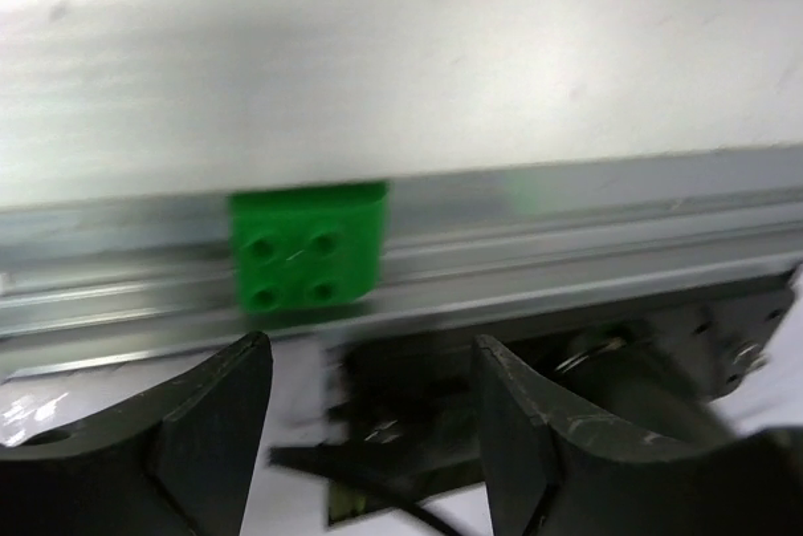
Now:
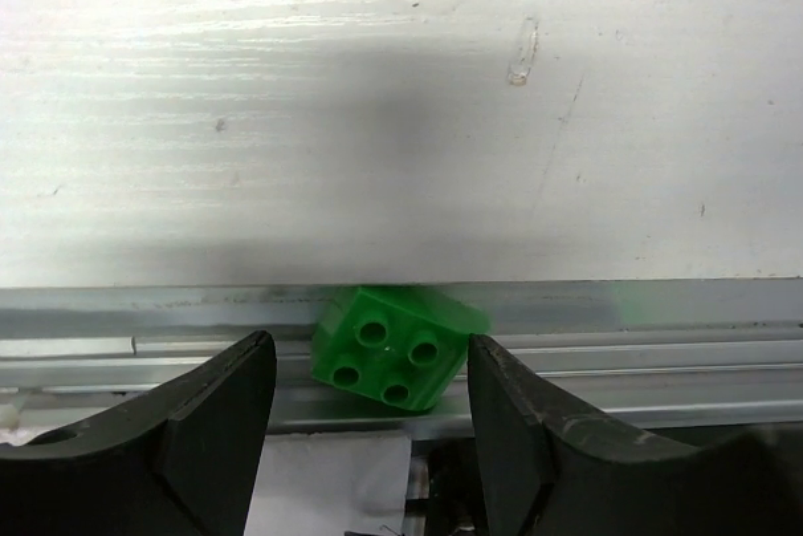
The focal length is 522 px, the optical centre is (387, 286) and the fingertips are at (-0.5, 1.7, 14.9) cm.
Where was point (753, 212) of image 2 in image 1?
[623, 92]
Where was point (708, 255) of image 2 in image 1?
[585, 137]
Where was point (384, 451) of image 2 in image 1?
[298, 363]
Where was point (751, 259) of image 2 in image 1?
[625, 138]
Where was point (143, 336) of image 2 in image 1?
[20, 271]
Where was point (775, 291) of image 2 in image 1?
[647, 172]
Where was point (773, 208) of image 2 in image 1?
[640, 87]
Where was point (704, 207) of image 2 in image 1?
[578, 89]
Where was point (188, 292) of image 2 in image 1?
[65, 216]
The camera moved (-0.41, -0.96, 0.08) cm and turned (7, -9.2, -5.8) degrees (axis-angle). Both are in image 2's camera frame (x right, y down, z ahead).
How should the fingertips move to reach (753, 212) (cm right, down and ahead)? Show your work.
Same point in image 1: (623, 92)
Lens distortion: small
With the camera's turn undone = (623, 92) rotated by (-7, 9.2, 5.8) degrees = (739, 178)
Disparity in y = 178 - 212 = -34 px
Pixels from centre = 178 - 286 = -108 px
Depth = (focal length * move down - pixels from centre * move ahead) / disparity = (522 * (-0.96) - (-108) * 0.08) / (-34) = (-501.12 - (-8.64)) / (-34) = -492.48 / (-34) = 14.5 cm
Right of the camera = (x - centre x) * depth / focal length = (753 - 387) * 14.5 / 522 = 10.2 cm
Down from the camera = (y - centre y) * depth / focal length = (212 - 286) * 14.5 / 522 = -2.1 cm
From the fingertips = (right, down, depth) - fingertips = (10.2, -2.1, 14.5) - (-0.5, 1.7, 14.9) = (10.7, -3.8, -0.4) cm
Would closing now pinch that exact spot? no
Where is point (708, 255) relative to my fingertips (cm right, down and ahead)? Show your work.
Same point in image 1: (585, 137)
Lens distortion: small
With the camera's turn undone = (585, 137) rotated by (-7, 9.2, 5.8) degrees = (693, 221)
Disparity in y = 221 - 255 = -34 px
Pixels from centre = 221 - 286 = -65 px
Depth = (focal length * move down - pixels from centre * move ahead) / disparity = (522 * (-0.96) - (-65) * 0.08) / (-34) = (-501.12 - (-5.2)) / (-34) = -495.92 / (-34) = 14.6 cm
Right of the camera = (x - centre x) * depth / focal length = (708 - 387) * 14.6 / 522 = 9.0 cm
Down from the camera = (y - centre y) * depth / focal length = (255 - 286) * 14.6 / 522 = -0.9 cm
From the fingertips = (right, down, depth) - fingertips = (9.0, -0.9, 14.6) - (-0.5, 1.7, 14.9) = (9.5, -2.6, -0.3) cm
Would closing now pinch that exact spot? no
